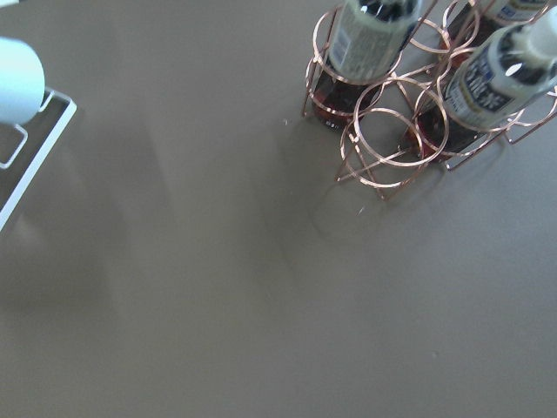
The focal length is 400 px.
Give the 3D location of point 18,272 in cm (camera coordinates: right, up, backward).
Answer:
(-26.2, -6.1, -40.6)

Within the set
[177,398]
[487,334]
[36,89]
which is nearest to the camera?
[36,89]

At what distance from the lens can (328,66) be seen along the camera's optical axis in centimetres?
39.3

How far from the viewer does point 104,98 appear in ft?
1.52

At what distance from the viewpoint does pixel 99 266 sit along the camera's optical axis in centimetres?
41.3

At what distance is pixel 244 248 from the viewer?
1.405ft

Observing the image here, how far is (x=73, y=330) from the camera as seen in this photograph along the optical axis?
1.296 feet

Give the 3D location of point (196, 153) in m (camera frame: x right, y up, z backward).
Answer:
(-0.093, 0.065, -0.454)

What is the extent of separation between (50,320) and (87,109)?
0.23m

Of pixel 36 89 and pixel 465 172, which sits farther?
pixel 465 172

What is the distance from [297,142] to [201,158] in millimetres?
110

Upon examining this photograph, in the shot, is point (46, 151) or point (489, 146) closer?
point (46, 151)

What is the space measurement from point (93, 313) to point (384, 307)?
0.964 ft

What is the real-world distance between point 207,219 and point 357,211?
6.46 inches

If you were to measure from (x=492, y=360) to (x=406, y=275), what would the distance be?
12.0cm

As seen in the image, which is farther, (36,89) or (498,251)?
(498,251)

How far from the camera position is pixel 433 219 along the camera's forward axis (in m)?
0.45

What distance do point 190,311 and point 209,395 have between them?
82mm

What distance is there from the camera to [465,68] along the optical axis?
353 mm

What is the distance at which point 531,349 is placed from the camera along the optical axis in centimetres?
41.9

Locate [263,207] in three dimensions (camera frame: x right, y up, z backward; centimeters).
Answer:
(-1.7, 0.4, -44.2)

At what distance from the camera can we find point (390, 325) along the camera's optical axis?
0.42 m

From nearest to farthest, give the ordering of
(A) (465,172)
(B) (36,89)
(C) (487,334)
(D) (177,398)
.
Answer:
(B) (36,89) < (D) (177,398) < (C) (487,334) < (A) (465,172)
